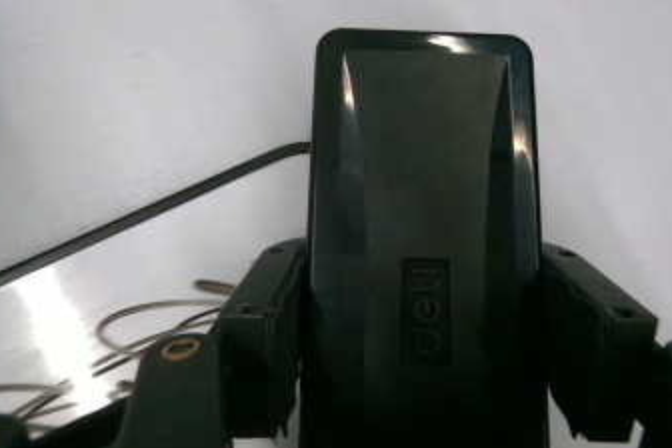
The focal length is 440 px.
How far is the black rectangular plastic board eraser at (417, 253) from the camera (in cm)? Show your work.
Physical span ≈ 4.2 cm
Edges: (312, 253), (538, 253)
Apparent span = 538 − 312 = 226 px
Distance from the camera = focal length × physical span ÷ apparent span = 440 × 4.2 ÷ 226 = 8.2 cm
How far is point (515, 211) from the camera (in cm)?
8.1
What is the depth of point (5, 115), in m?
0.111
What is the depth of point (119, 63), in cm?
11.9
